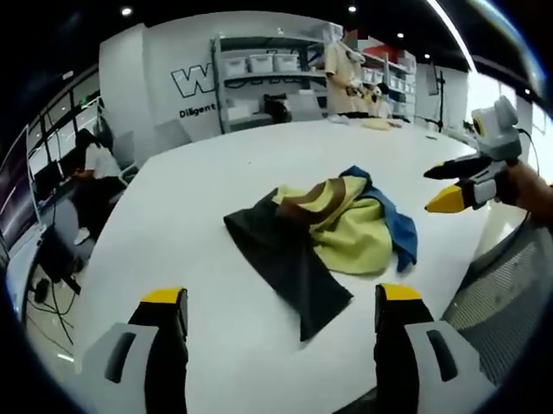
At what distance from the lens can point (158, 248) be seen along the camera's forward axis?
0.272 meters

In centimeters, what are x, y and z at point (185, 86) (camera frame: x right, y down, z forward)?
(-130.1, -164.3, 185.3)

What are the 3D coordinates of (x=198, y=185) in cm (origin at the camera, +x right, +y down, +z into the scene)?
(-22.3, -5.7, 46.1)

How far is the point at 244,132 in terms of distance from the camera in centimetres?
98.8

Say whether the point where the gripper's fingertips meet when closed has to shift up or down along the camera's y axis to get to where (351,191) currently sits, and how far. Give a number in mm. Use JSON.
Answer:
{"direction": "up", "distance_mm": 76}

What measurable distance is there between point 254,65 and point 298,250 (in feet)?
7.341

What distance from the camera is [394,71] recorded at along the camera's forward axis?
2.637 m

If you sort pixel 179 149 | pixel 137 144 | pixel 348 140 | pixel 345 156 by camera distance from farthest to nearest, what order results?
pixel 137 144, pixel 179 149, pixel 348 140, pixel 345 156

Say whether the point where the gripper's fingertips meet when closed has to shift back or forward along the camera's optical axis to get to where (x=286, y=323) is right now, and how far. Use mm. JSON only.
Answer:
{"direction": "forward", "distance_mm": 47}

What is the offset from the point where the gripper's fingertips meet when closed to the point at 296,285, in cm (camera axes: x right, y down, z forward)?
(2.2, 4.4, 8.3)

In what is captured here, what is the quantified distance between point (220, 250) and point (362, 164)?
45.5 centimetres

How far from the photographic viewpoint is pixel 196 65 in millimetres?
1760

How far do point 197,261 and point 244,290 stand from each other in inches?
3.64

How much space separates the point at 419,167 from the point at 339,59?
3.940ft

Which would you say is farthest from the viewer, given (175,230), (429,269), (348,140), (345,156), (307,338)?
(348,140)

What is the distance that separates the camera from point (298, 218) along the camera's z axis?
236mm

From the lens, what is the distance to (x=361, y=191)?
29.8cm

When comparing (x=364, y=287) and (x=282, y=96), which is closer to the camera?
(x=364, y=287)

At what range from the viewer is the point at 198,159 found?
65.4cm

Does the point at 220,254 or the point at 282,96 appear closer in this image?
the point at 220,254

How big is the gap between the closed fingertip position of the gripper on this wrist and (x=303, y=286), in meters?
0.072

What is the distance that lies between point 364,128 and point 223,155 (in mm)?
865

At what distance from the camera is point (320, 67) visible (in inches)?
82.28

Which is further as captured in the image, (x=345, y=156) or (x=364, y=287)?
(x=345, y=156)

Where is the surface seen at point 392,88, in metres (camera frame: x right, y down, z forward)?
(2.314, -2.448, 2.660)

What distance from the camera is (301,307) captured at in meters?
0.158

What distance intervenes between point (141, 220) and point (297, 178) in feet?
1.322
